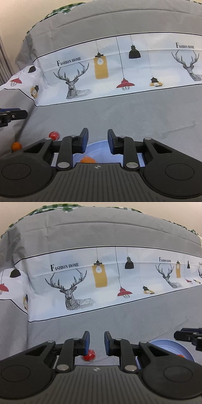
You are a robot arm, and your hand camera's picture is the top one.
The real-world distance between the light blue bowl at x=99, y=147 and the small orange fruit at x=16, y=146 is approximately 29.4 centimeters.
As far as I can tell, the light blue bowl at x=99, y=147 is 27.3 centimeters from the camera.
Of the pair the small orange fruit at x=16, y=146 and the spot at pixel x=26, y=22, the one farther out is the spot at pixel x=26, y=22.
In this image, the depth of the spot at pixel x=4, y=66 is roughly 73.0 centimeters.
